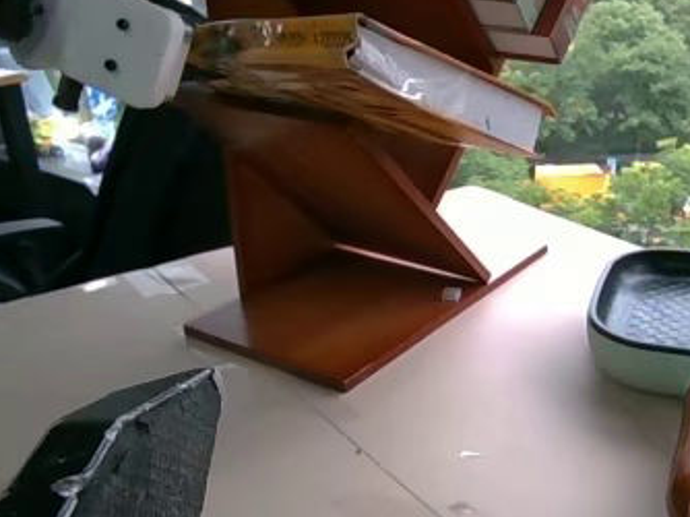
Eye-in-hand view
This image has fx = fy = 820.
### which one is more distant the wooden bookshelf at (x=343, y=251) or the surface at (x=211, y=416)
the wooden bookshelf at (x=343, y=251)

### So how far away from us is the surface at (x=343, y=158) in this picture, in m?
~0.550 m

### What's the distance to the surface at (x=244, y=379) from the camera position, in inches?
~21.1 in

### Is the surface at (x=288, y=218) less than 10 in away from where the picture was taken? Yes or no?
no

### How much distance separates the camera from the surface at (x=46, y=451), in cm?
~7.6 cm

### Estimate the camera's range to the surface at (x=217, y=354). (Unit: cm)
~58.8 cm

